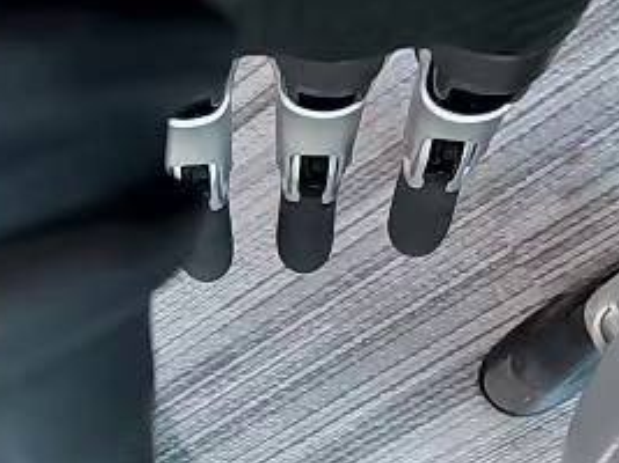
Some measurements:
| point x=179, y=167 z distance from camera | 149 mm. |
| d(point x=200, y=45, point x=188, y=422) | 565 mm. |
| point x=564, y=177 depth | 555 mm. |
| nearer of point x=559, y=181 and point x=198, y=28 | Point x=198, y=28. |
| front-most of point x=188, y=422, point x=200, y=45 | Point x=200, y=45. |
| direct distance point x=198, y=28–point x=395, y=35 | 42 mm. |
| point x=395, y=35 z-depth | 100 mm. |
